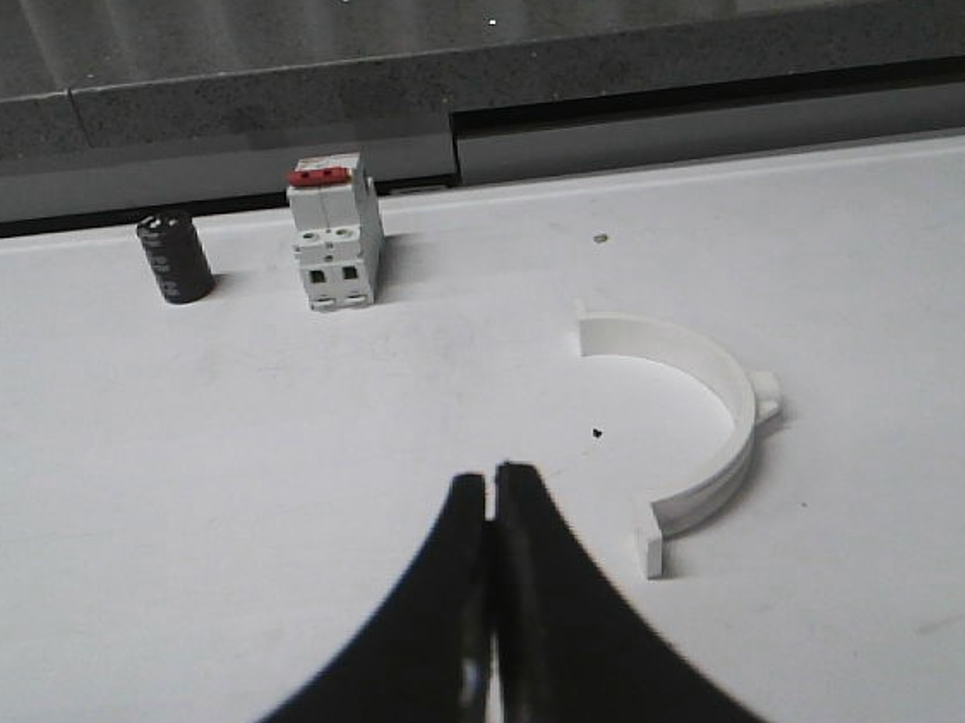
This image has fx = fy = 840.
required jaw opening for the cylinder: 2.8 cm
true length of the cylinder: 5.3 cm
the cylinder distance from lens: 46.4 cm
